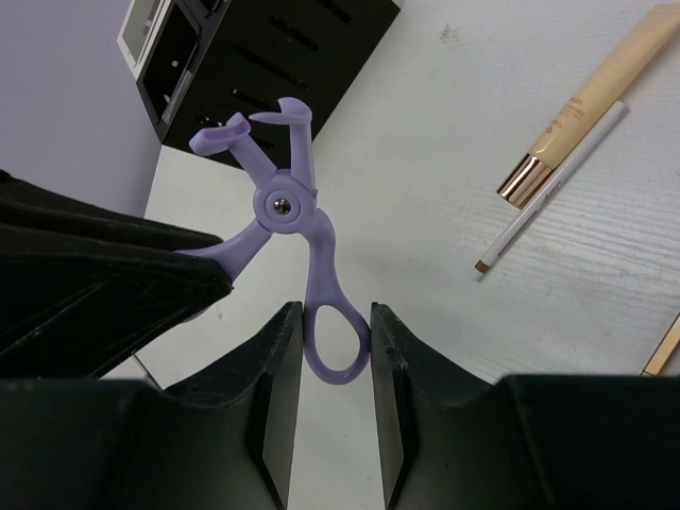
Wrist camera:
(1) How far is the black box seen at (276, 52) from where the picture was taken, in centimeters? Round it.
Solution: around 32 centimeters
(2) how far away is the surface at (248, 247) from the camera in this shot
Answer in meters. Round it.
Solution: around 0.14 meters
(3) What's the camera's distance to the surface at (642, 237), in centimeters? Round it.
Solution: around 21 centimeters
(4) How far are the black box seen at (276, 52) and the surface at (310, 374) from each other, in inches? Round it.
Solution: around 10 inches
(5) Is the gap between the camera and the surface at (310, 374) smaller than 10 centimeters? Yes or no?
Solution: no
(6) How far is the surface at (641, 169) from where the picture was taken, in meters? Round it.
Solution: around 0.22 meters
